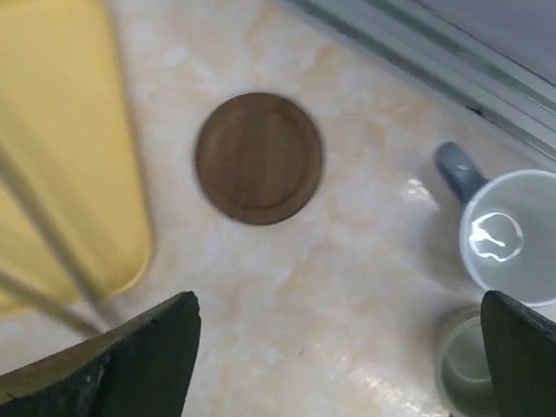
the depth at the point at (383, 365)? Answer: about 0.324 m
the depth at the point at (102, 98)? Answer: about 0.370 m
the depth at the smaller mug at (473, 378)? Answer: about 0.301 m
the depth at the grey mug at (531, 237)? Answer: about 0.298 m
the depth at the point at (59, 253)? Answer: about 0.360 m
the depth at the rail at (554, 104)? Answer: about 0.340 m
